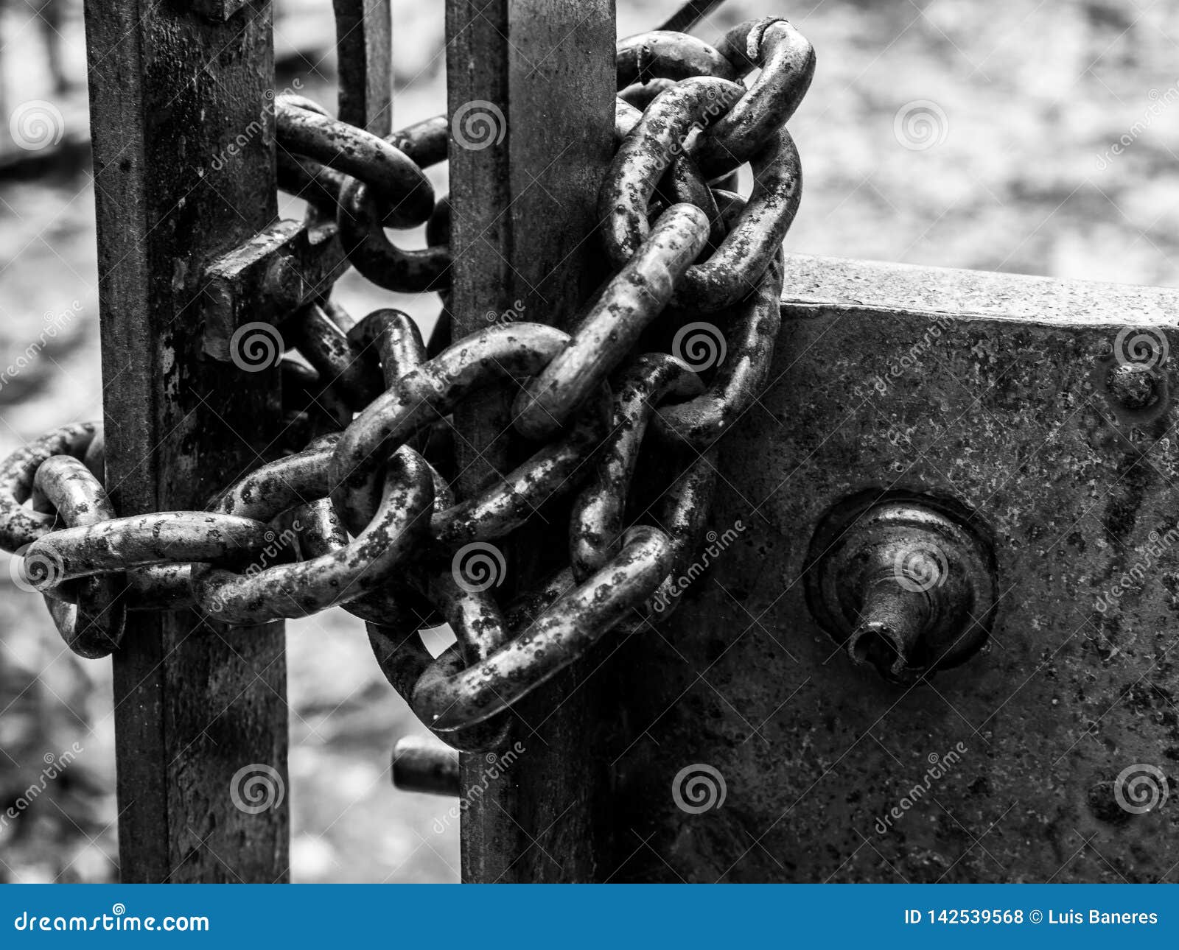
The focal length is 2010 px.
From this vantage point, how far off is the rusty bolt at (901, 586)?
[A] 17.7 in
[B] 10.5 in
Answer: A
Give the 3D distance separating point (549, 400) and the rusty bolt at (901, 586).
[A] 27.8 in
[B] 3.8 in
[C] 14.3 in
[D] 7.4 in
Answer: B
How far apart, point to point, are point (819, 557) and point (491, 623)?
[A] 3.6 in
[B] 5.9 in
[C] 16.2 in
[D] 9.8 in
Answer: A
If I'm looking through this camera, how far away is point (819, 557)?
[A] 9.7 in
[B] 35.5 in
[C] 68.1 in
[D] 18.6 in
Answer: D
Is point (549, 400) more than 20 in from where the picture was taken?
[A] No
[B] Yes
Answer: A
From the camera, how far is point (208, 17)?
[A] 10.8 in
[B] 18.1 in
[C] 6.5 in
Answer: B
